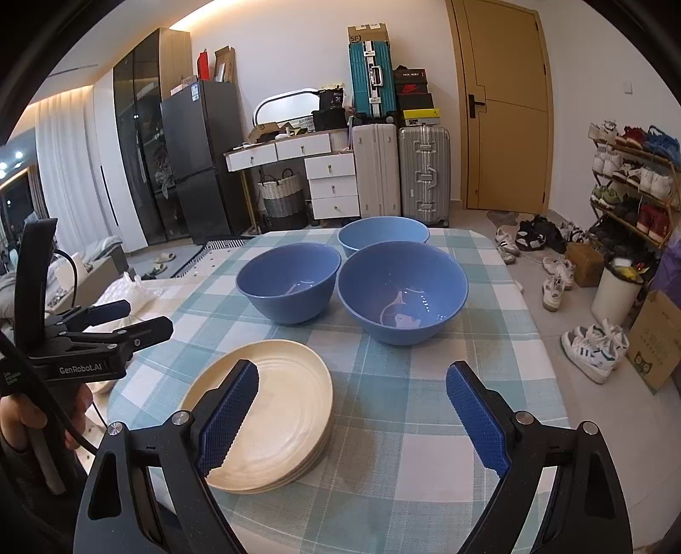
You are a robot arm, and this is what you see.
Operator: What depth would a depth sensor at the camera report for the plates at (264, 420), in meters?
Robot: It's about 0.3 m away.
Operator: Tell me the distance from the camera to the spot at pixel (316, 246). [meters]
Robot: 0.5 m from the camera.
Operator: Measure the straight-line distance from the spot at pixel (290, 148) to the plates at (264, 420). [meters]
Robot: They're about 1.9 m apart.
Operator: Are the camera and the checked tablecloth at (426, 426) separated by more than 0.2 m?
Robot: yes
